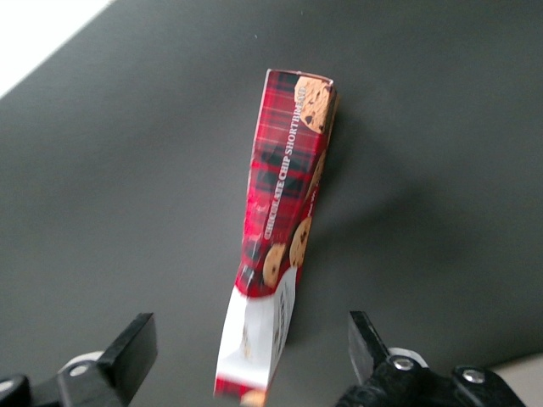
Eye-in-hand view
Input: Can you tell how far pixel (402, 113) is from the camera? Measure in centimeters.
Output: 27.1 cm from the camera.
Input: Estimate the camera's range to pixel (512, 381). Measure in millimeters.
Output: Close to 296 mm.
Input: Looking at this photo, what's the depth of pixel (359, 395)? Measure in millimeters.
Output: 83 mm or so.
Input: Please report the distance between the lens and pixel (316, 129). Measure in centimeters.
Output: Pixel (316, 129) sits about 19.3 cm away.
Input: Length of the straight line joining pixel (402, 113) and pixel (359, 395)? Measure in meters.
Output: That's roughly 0.242 m.
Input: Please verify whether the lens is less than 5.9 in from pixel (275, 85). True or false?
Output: False.
